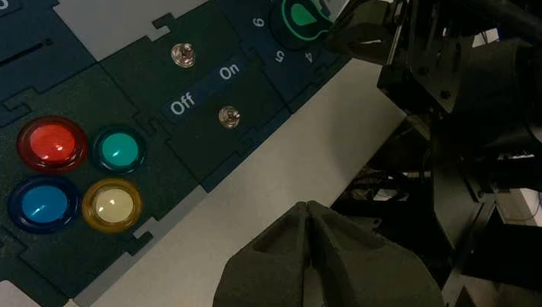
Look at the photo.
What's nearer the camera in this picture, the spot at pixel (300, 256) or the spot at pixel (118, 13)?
spot at pixel (300, 256)
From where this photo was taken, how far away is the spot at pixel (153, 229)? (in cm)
21.7
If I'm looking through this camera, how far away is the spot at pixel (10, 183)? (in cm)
18.1
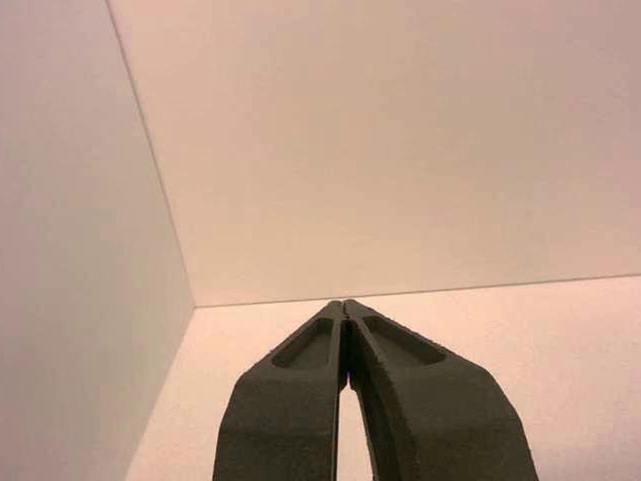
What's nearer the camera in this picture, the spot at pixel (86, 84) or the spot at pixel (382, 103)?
spot at pixel (86, 84)
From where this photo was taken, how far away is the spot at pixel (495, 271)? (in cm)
64.2
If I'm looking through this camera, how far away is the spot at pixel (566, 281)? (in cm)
64.3
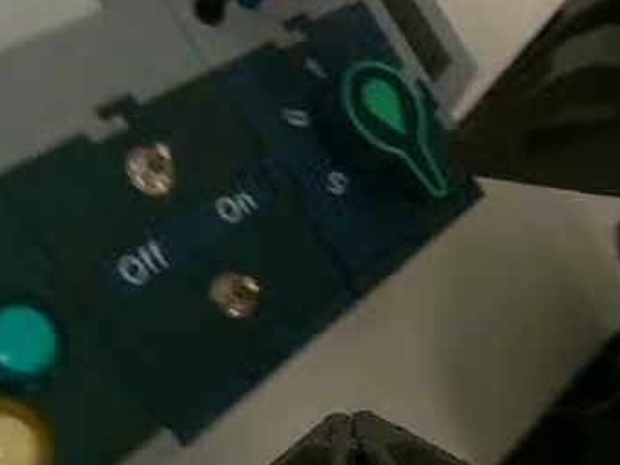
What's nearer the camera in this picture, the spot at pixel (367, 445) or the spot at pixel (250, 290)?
spot at pixel (367, 445)
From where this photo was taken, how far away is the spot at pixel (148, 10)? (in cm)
31.5
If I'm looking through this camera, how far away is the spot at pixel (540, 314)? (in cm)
51.6
